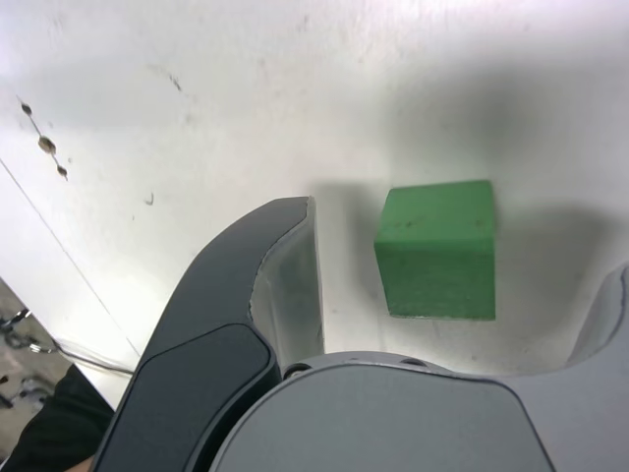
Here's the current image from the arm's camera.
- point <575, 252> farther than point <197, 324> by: 8.1 cm.
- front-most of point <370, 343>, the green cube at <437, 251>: The green cube at <437, 251>.
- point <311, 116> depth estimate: 16.0 cm.
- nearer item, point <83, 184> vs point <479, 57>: Point <479, 57>.
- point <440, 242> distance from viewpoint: 12.7 cm.
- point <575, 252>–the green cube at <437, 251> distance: 7.5 cm.
